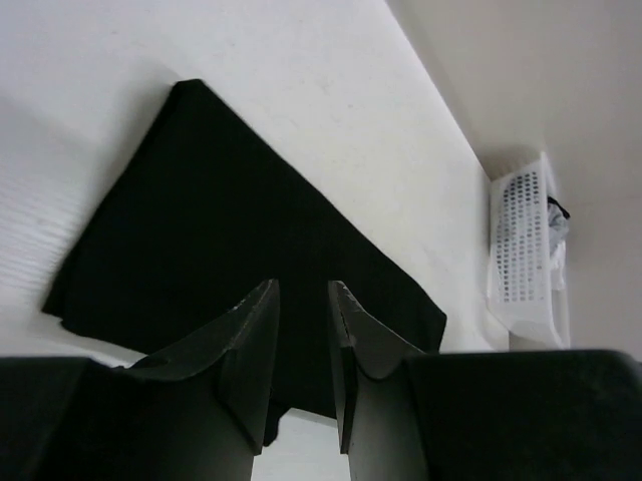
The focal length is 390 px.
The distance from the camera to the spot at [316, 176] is 34.3 centimeters.
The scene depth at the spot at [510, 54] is 55.6 centimeters.
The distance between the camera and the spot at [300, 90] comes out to 33.7 centimeters.
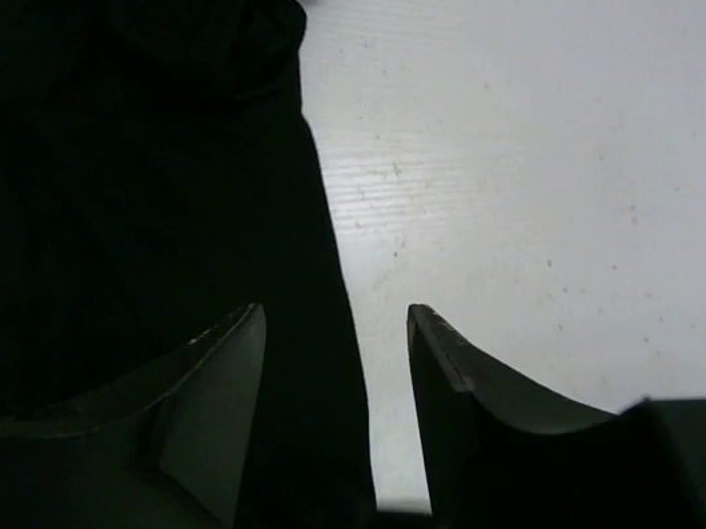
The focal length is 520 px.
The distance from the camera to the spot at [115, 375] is 21.7 centimeters.
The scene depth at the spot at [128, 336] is 22.0 centimeters.
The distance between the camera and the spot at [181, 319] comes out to 23.0 centimeters.
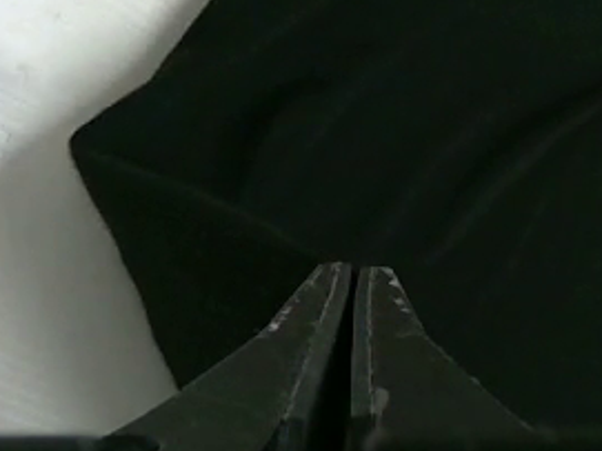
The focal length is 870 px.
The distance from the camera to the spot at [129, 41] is 28.4 centimeters.
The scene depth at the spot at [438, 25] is 36.8 centimeters.
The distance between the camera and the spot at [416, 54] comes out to 35.7 centimeters.
